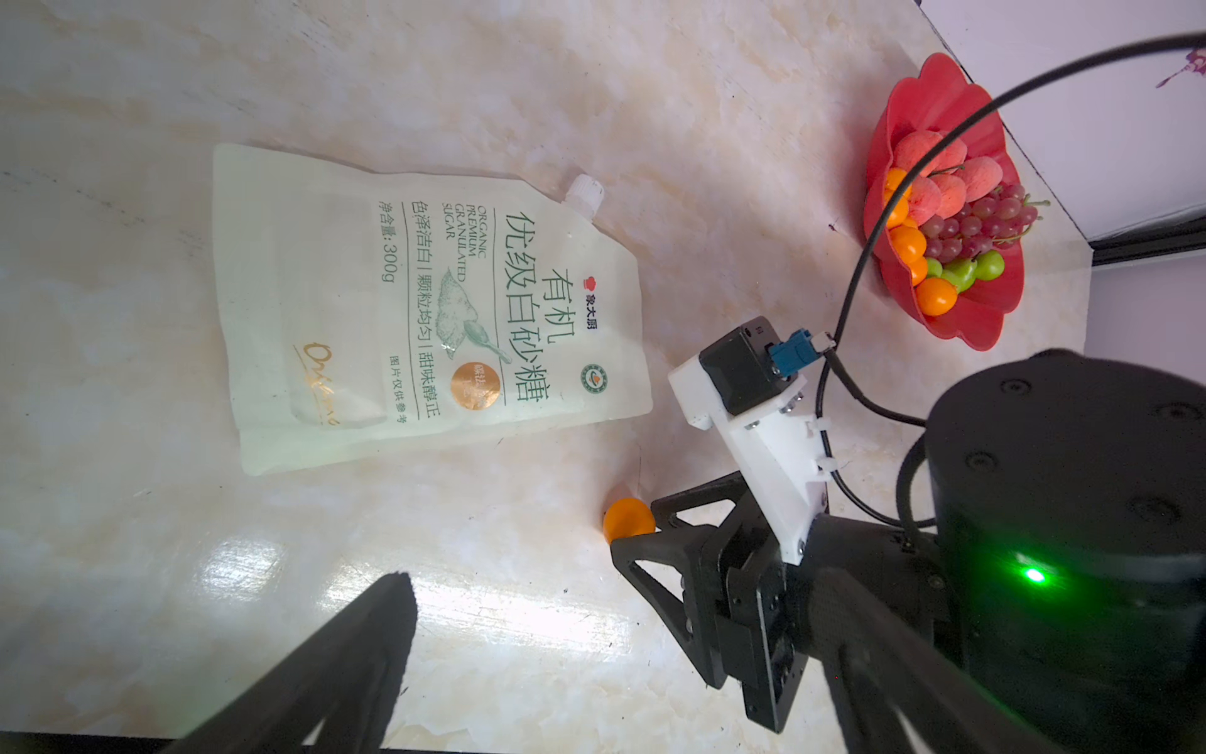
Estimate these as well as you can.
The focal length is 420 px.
Prompt: Please give distance of the white printed sugar pouch near x=429, y=307 from the fruit bowl near x=931, y=100. Measure in meters. A rough figure will do.
Response: 0.49 m.

Prompt: How long is the white printed sugar pouch at its longest point (meters)? A rough figure will do.
Response: 0.20 m.

